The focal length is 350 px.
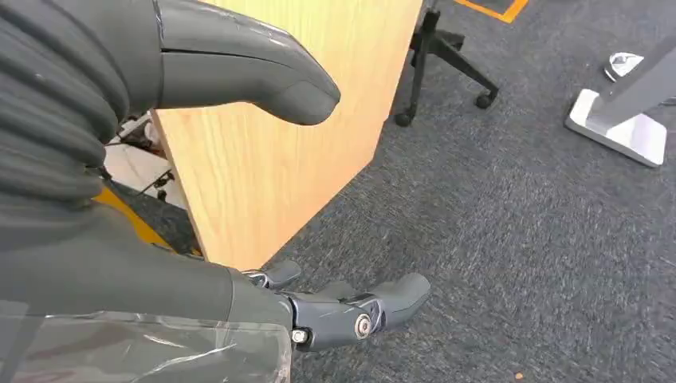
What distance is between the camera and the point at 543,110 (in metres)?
1.392

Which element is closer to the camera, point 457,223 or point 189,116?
point 189,116

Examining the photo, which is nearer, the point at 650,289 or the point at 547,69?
the point at 650,289

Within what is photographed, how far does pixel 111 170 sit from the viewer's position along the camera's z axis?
825 mm

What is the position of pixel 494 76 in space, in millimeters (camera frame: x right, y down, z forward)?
(683, -515, 1500)

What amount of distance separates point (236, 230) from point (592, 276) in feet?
3.022

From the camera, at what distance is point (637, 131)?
1.318 meters

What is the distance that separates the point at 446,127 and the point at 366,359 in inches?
32.52

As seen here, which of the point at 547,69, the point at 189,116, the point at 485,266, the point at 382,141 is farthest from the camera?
the point at 547,69

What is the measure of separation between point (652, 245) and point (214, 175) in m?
1.253

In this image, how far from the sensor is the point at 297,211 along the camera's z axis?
77.2 cm

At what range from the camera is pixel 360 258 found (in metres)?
0.830

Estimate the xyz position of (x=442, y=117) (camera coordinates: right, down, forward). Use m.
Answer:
(0.372, -0.274, 1.236)

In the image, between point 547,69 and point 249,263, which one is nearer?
point 249,263

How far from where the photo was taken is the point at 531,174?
1.128m

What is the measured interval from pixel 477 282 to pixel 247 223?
1.878ft

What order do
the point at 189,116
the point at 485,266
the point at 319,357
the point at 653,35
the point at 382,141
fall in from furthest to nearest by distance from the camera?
the point at 653,35 > the point at 382,141 > the point at 485,266 > the point at 319,357 > the point at 189,116

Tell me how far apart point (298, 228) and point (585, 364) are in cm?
71.2

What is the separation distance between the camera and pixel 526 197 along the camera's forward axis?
105.6cm

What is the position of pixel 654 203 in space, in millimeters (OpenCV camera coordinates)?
(1063, 31, 1147)

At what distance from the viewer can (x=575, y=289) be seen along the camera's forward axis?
0.875 meters

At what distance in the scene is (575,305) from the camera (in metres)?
0.844

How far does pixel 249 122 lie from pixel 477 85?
1239 mm
